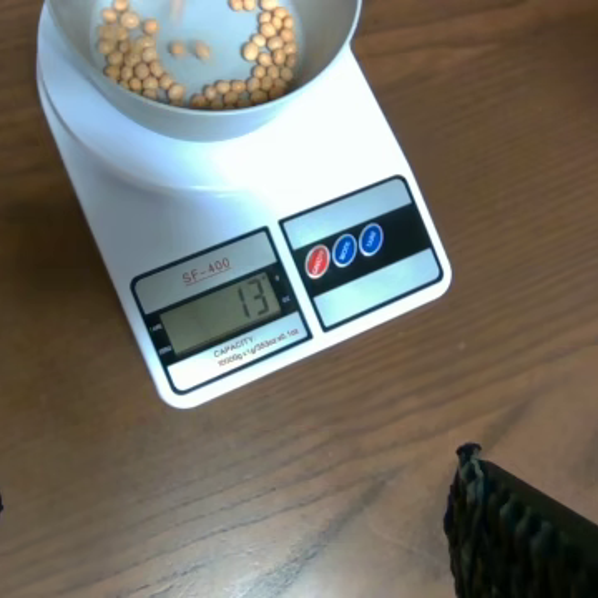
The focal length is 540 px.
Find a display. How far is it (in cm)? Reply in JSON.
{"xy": [235, 306], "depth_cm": 24.2}
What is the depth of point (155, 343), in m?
0.234
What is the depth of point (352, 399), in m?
0.258
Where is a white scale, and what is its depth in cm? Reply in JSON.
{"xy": [264, 233], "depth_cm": 24.7}
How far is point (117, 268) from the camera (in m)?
0.235
